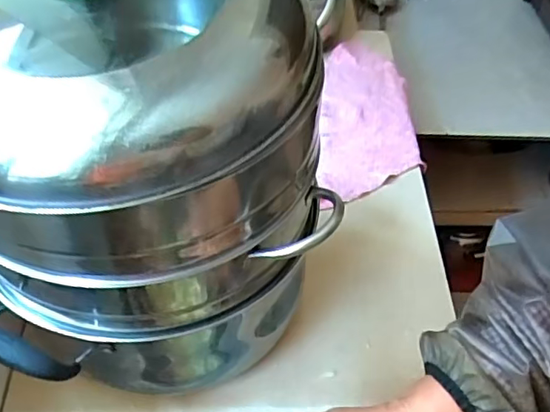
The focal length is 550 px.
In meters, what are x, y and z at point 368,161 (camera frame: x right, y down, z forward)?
(0.125, -0.054, 0.748)

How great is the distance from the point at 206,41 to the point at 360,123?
1.611ft

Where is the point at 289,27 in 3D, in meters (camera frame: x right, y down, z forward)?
(0.011, -0.112, 0.383)

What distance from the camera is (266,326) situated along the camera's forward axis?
48.9cm

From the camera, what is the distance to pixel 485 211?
49.26 inches

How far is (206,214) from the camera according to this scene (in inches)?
15.87

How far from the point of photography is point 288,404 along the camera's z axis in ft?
1.72

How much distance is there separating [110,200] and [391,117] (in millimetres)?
574

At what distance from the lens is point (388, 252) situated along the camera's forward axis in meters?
0.65

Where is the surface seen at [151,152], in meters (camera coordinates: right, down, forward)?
(-0.065, -0.026, 0.308)

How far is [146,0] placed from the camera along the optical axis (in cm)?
49.4

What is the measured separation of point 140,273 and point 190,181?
0.08 meters

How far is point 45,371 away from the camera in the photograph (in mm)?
378

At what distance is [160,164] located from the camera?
12.33 inches

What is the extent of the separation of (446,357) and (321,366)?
18.2cm

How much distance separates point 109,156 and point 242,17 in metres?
0.13

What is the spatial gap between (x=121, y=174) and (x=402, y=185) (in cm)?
48.5

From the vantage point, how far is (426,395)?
0.39 m
